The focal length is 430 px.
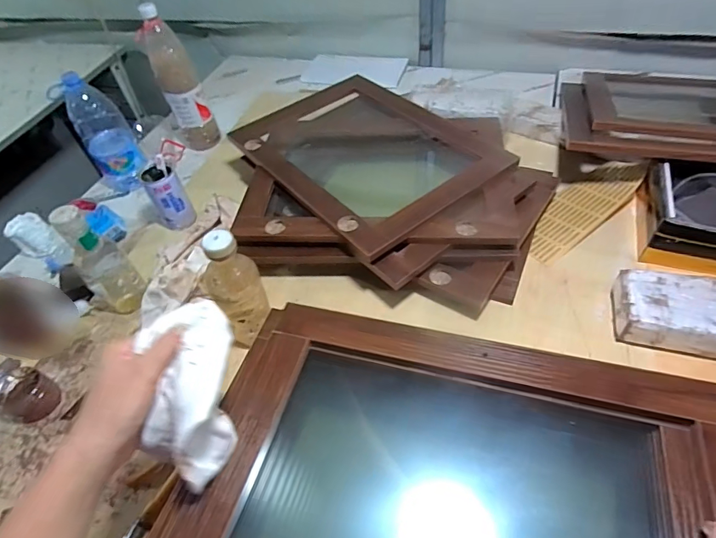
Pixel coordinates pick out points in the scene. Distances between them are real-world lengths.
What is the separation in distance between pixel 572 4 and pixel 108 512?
145.5 centimetres

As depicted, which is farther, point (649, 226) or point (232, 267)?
point (649, 226)

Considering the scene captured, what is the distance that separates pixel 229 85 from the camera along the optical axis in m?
1.37

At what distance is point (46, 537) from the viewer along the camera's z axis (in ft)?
0.95

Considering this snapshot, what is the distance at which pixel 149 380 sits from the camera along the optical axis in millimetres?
354

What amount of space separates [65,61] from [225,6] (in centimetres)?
57.2

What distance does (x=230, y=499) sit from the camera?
0.37 meters

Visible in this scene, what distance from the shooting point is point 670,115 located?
3.517 ft

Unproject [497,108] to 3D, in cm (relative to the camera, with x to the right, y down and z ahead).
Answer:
(28.7, -32.6, 89.5)

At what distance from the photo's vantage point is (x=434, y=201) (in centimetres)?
70.9

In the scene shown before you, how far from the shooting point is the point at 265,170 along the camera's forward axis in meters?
0.82

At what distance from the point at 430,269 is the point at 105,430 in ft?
1.64

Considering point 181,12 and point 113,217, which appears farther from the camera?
point 181,12

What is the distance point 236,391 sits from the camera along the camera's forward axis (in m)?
0.45

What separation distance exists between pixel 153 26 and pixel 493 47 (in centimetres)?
86.6

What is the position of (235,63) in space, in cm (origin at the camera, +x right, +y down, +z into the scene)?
(-38.3, -64.0, 139.6)

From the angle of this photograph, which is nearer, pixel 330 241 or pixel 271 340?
pixel 271 340

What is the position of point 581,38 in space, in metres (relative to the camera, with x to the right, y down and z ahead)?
(0.600, -0.613, 1.172)

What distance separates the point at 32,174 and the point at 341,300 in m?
1.61

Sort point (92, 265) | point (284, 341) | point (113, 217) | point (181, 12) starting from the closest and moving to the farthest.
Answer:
point (284, 341) → point (92, 265) → point (113, 217) → point (181, 12)

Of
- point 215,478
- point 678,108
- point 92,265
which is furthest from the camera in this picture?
point 678,108

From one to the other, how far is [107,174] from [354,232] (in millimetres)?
644

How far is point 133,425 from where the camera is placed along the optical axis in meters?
0.34
